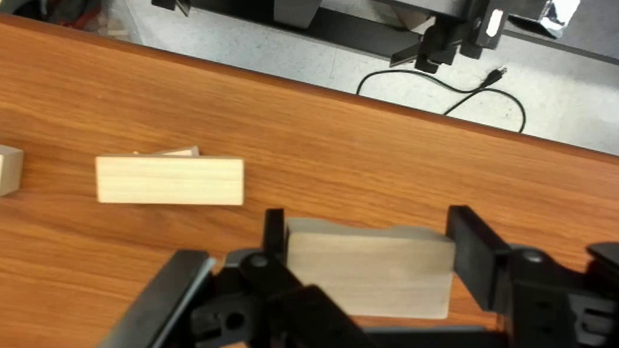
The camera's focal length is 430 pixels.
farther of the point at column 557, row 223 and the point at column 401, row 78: The point at column 401, row 78
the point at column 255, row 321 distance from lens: 11.6 cm
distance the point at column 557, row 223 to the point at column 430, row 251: 25.2 cm
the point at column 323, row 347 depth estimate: 8.1 cm
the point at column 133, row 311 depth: 9.7 cm
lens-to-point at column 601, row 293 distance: 11.5 cm
